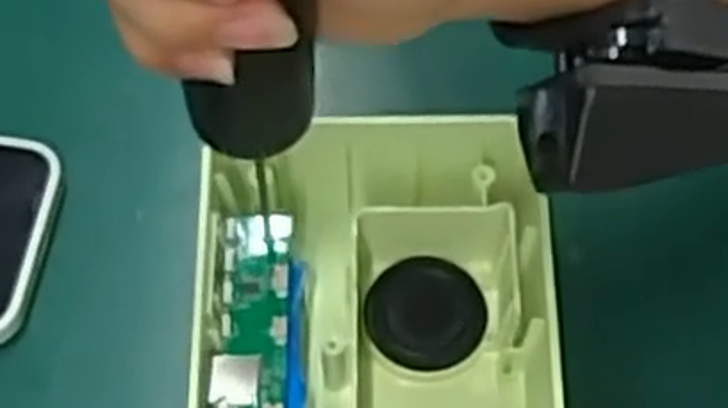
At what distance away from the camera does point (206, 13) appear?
246mm

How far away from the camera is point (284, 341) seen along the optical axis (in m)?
0.355

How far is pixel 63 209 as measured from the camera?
15.88 inches

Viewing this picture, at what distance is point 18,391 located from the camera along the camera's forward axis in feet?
1.237

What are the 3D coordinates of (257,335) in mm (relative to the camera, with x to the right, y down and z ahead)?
(-32, 40, 357)

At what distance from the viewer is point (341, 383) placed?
377 millimetres

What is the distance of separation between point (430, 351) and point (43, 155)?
5.93 inches

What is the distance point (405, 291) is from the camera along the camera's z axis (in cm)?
38.8

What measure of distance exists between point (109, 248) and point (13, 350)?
0.047m

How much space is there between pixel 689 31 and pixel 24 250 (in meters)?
0.226

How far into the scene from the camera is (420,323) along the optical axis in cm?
38.3

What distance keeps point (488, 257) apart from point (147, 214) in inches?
4.61

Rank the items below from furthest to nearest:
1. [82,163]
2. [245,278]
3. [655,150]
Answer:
[82,163] → [245,278] → [655,150]

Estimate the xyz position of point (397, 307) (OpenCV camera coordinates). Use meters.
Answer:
(0.011, 0.034, 0.386)

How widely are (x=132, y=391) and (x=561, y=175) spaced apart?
0.170 metres

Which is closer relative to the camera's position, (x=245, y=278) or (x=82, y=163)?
(x=245, y=278)

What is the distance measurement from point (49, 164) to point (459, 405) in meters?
0.162

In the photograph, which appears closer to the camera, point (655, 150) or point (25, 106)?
point (655, 150)

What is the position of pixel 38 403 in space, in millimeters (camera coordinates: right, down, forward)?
(-105, 64, 376)

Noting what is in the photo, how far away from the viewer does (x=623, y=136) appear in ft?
0.914

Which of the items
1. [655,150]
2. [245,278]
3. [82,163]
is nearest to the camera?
[655,150]

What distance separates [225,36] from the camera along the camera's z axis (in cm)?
25.0

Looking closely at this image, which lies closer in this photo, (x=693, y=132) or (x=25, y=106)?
(x=693, y=132)
